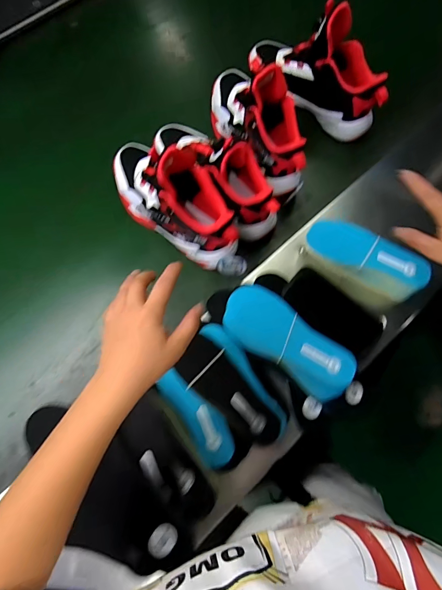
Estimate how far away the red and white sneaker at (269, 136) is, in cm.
60.5
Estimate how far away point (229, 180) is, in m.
0.533
